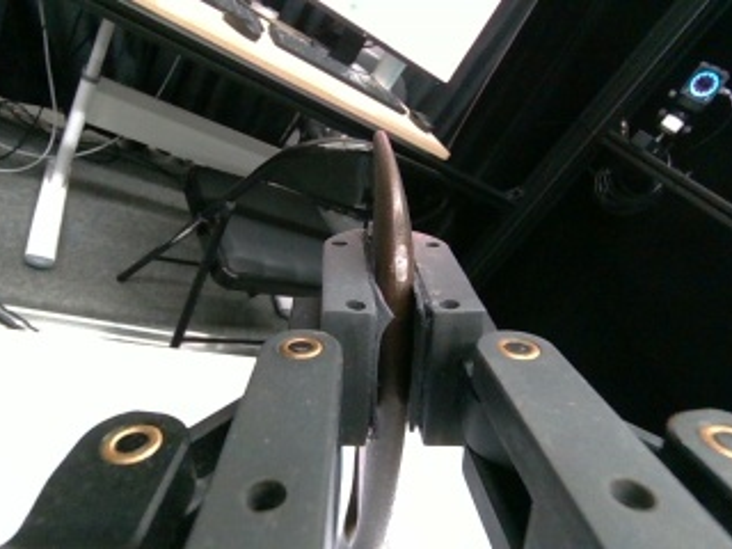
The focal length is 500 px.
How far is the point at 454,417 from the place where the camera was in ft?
0.284

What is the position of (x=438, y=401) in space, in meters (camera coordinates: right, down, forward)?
(0.012, 0.022, 0.085)

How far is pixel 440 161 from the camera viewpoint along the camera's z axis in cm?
125.2

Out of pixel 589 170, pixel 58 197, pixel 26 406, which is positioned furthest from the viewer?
pixel 58 197

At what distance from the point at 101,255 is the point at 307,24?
0.911 metres

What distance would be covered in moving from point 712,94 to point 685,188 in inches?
8.80

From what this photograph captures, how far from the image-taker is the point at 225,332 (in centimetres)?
142.5

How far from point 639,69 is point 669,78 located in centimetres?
11.3

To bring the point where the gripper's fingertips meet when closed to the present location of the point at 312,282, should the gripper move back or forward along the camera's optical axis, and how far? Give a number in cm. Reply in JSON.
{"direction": "forward", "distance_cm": 101.3}

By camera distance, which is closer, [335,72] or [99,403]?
[99,403]

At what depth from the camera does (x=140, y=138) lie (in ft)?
4.914

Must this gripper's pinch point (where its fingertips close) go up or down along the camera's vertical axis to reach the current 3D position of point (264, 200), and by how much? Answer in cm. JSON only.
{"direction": "up", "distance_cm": 18.8}

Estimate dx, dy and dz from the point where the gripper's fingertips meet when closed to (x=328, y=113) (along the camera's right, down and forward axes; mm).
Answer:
(-89, -351, 961)

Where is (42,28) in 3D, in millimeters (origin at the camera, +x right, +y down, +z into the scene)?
(-930, -706, 1383)

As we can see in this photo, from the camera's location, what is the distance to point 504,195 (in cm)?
134.3

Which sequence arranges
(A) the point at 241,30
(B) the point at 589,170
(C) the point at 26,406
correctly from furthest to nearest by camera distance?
(B) the point at 589,170, (A) the point at 241,30, (C) the point at 26,406

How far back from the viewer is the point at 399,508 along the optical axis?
1.428 feet

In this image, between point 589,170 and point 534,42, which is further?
point 589,170

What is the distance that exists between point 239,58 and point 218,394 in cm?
72.8

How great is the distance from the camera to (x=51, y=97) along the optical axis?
4.893 ft

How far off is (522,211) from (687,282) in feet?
1.355

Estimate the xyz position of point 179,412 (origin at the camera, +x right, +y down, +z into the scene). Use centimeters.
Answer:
(-15.5, 11.5, 40.7)

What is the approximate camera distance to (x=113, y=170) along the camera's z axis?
176.8cm

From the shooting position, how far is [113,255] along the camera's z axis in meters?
1.440

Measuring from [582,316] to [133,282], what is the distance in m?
1.223

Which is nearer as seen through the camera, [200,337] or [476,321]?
[476,321]

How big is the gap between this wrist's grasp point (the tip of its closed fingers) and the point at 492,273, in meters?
1.391
